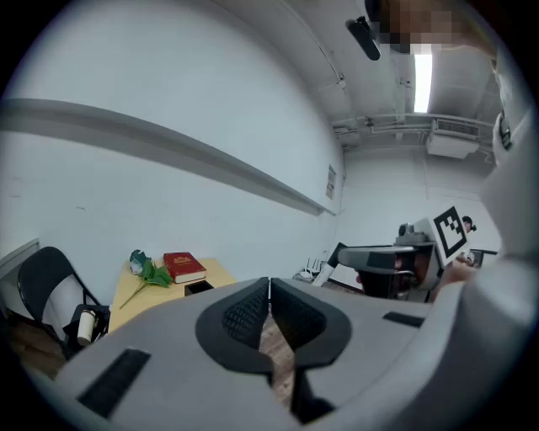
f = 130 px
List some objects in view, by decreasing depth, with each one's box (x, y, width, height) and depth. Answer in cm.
red hardcover book: [163, 253, 43, 31]; 59.3 cm
black box: [184, 280, 30, 16]; 40.5 cm

